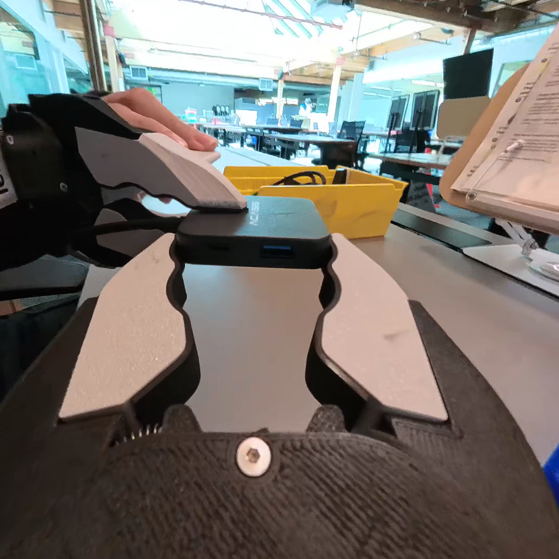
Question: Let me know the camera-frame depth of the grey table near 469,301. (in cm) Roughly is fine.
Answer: 38 cm

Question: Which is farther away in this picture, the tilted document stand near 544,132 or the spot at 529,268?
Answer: the spot at 529,268

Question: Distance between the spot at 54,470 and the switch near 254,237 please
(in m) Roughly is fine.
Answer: 0.08 m

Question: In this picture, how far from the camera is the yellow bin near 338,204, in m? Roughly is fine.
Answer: 0.48 m

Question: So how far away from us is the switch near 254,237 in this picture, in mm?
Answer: 106 mm

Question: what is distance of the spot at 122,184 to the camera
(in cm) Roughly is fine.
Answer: 14 cm

